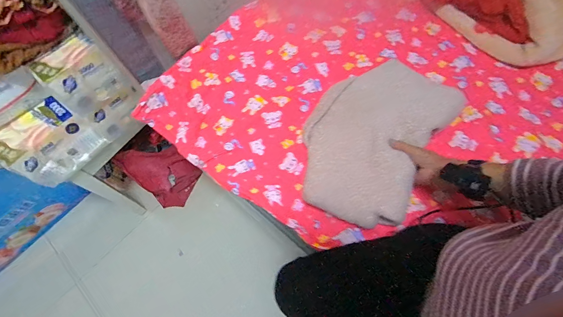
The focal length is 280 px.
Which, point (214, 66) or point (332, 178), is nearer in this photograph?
point (332, 178)

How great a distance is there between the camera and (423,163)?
0.580m

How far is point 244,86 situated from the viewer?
30.43 inches

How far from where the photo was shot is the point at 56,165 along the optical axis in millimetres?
740

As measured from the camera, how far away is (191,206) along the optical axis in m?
1.193

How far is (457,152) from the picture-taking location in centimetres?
68.2

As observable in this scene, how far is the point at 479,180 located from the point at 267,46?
626 mm

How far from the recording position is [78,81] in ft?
2.204

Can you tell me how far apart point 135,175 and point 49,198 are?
1.221 ft

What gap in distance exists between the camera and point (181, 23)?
0.687 meters

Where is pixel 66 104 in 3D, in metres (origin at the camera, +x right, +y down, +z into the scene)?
(-0.539, -0.135, 0.707)

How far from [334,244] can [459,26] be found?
0.726 meters

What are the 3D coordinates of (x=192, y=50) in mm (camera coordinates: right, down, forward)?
(-244, -295, 771)

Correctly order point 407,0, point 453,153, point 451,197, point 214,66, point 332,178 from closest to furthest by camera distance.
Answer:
point 451,197, point 332,178, point 453,153, point 214,66, point 407,0

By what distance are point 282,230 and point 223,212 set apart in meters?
0.560

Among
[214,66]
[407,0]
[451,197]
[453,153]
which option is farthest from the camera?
[407,0]

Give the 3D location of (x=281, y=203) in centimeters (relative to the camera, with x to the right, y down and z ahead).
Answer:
(0.0, 10.8, 67.1)

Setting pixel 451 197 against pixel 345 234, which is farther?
pixel 345 234

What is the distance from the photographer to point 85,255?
119.9 cm

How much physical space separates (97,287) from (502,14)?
168.6 cm

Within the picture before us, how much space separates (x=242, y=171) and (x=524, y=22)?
82.3 centimetres

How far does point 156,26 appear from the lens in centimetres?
62.3

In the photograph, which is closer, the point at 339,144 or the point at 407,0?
the point at 339,144
